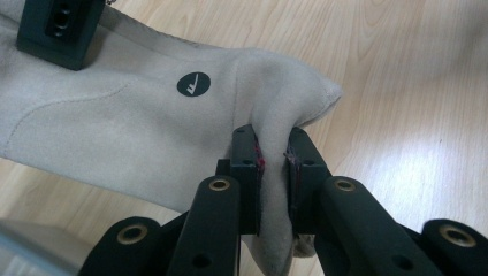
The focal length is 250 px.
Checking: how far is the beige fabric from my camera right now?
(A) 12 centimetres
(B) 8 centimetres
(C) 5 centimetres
A
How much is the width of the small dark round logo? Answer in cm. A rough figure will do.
2 centimetres
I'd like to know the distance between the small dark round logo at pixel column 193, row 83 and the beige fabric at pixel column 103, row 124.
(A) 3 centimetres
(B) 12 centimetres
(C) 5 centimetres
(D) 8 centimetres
C
